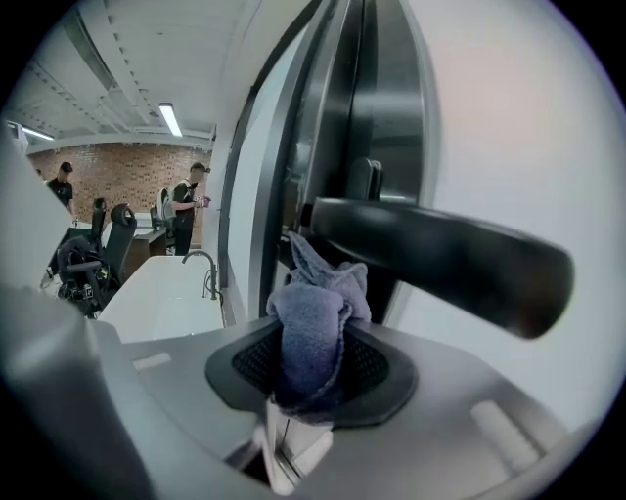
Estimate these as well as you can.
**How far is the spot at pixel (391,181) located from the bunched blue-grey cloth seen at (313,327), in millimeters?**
114mm

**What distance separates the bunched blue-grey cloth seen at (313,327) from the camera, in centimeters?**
8.0cm

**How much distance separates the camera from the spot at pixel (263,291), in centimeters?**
17.2cm

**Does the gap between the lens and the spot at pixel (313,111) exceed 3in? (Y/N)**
Y

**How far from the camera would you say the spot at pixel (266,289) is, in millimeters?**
172mm

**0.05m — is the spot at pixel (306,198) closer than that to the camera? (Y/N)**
N

